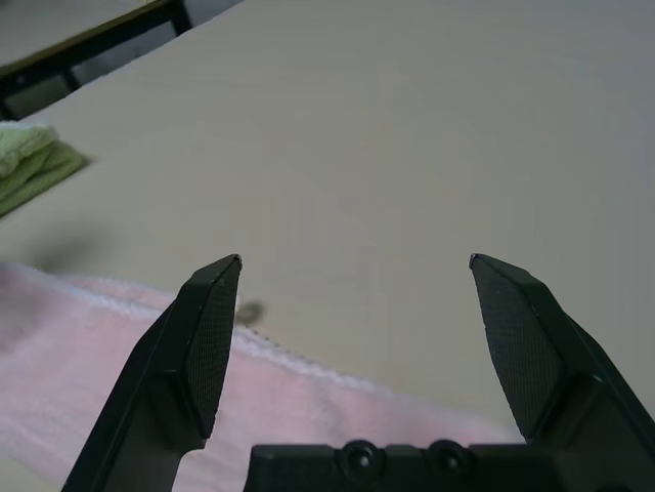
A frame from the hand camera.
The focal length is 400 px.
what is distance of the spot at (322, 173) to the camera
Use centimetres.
~36.8 cm.
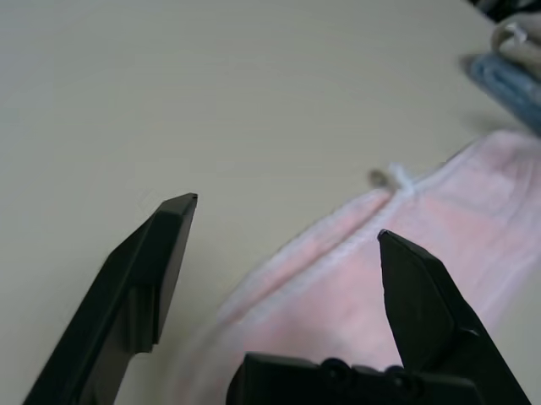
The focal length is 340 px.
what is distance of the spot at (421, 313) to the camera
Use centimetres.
~9.5 cm.
